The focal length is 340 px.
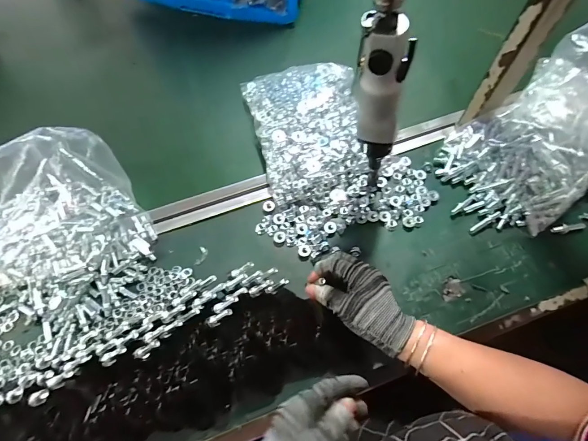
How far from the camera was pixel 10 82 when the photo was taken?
683 millimetres

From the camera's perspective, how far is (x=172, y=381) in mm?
377

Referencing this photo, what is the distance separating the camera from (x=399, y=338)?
1.183 feet

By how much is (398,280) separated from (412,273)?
21 millimetres

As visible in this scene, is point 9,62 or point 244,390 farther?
point 9,62

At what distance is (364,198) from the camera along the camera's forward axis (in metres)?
0.495

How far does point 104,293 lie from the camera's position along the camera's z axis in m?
0.460

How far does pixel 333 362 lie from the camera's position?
422 mm

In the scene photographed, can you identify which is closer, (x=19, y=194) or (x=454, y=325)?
(x=454, y=325)

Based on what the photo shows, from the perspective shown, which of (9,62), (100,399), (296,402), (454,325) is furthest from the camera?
(9,62)

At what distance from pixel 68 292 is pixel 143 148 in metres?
0.294

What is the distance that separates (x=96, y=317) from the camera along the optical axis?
0.450 metres

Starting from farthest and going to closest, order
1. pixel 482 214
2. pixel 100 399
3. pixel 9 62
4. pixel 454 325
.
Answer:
pixel 9 62 > pixel 482 214 > pixel 454 325 > pixel 100 399

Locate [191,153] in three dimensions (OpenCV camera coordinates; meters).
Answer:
(-0.184, -0.121, 0.636)

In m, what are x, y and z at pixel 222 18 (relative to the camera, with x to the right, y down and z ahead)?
(-0.140, -0.405, 0.693)

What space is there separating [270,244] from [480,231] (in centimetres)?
30.0

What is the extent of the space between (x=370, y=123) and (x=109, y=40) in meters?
0.652

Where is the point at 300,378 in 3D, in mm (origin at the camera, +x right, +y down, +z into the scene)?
(10, 193, 418)

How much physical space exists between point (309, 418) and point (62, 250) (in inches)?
14.93

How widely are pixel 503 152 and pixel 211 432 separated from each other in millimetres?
524

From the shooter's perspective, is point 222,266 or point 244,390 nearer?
point 244,390

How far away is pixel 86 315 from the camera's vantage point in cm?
45.1

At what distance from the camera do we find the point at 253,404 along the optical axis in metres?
0.408
